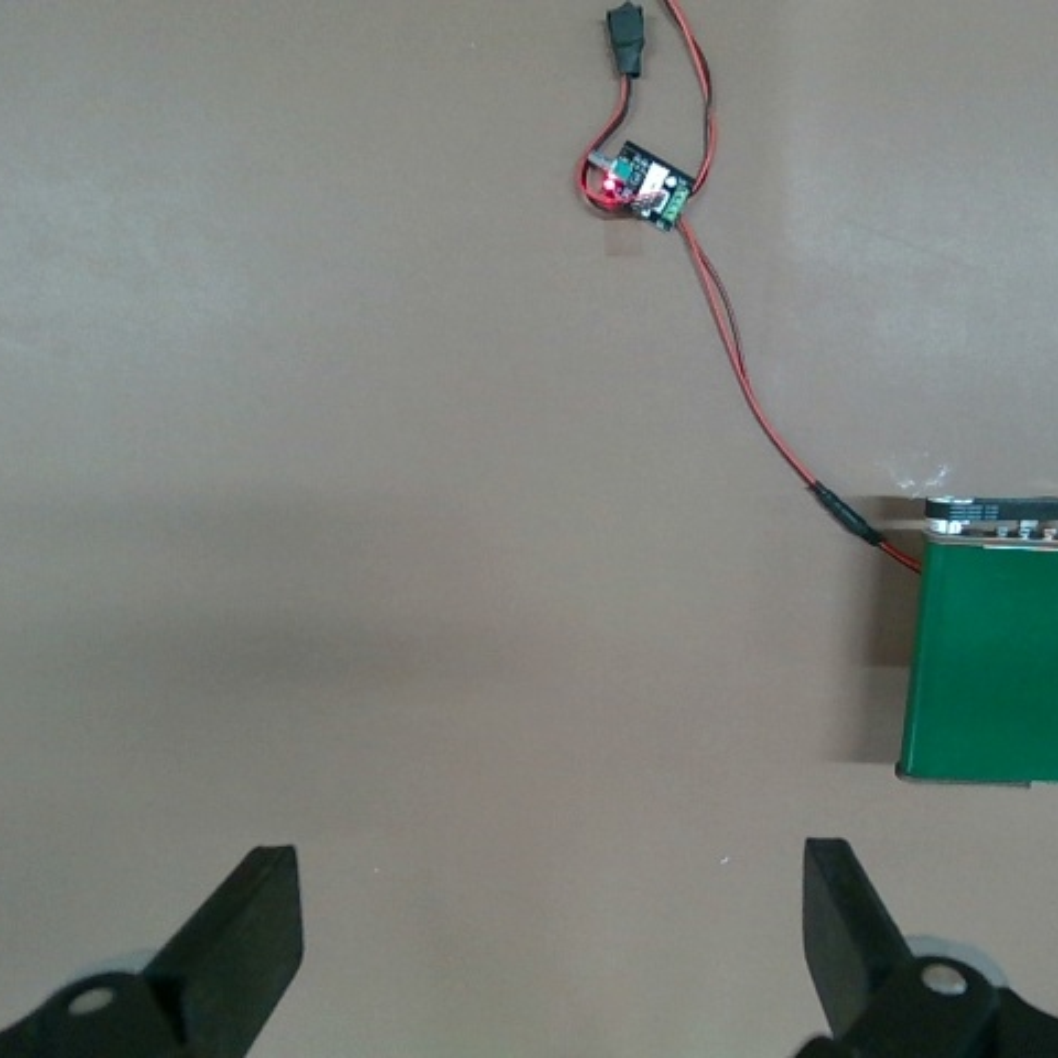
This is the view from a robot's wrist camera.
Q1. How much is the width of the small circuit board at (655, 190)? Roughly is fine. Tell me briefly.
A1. Just about 5cm.

